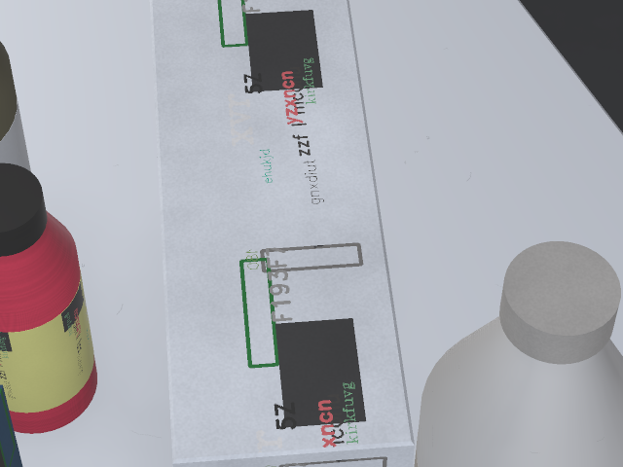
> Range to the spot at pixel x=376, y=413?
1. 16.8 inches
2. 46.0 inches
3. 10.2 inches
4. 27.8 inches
1.
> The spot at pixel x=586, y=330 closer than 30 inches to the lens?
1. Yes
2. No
1.
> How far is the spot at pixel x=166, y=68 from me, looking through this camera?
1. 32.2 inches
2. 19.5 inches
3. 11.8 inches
2.
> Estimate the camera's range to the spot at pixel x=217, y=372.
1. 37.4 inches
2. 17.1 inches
2.
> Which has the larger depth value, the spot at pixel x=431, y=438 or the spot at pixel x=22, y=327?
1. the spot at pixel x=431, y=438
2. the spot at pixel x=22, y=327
2.
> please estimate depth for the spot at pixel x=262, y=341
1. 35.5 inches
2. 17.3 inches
2.
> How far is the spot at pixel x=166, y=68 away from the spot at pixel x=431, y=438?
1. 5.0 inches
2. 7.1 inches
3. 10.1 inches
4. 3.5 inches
1.
